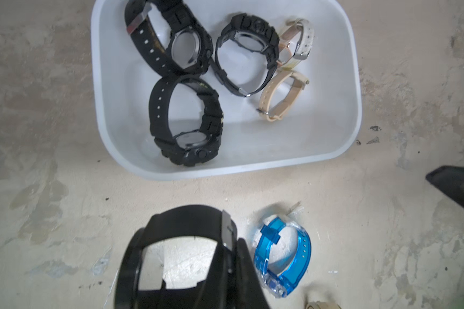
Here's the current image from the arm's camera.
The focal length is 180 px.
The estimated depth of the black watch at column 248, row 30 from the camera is 18 centimetres.
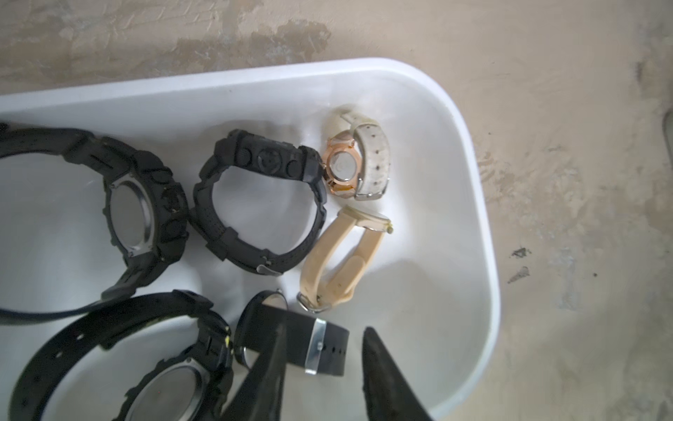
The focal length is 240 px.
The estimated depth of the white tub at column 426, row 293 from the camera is 16 centimetres.
